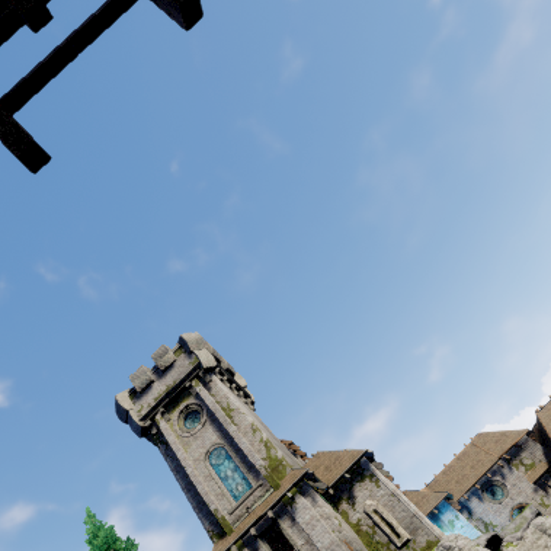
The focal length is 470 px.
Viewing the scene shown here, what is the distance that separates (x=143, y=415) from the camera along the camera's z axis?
29.7m

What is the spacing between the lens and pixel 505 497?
36805 mm

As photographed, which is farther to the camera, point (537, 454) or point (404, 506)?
point (537, 454)

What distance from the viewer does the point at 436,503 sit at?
35.2 meters

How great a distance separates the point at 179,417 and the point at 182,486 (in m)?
4.73

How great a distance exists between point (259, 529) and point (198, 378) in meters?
11.3

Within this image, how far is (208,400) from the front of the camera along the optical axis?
92.8 feet

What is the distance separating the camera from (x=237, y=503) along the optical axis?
76.3 feet

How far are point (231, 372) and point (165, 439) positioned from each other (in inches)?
326

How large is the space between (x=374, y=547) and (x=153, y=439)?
49.7 ft

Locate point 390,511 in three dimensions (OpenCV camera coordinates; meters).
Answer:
(5.86, 12.28, 22.99)

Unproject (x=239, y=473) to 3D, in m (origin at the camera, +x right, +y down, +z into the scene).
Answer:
(-2.12, 11.23, 24.71)

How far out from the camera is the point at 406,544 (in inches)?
854

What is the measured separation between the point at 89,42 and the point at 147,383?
3040cm

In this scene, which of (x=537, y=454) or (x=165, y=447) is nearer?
(x=165, y=447)

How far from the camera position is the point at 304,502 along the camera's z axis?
21859 millimetres

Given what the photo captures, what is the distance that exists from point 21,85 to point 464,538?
24.4 meters

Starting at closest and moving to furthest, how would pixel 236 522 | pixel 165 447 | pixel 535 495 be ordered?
pixel 236 522 → pixel 165 447 → pixel 535 495

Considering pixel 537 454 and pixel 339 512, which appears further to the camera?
pixel 537 454

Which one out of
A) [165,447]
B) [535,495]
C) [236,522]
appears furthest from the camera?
[535,495]

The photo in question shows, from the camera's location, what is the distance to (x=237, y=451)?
2556 cm

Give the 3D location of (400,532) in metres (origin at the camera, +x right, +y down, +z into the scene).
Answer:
(6.15, 12.90, 22.00)

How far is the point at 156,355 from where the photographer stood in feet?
106
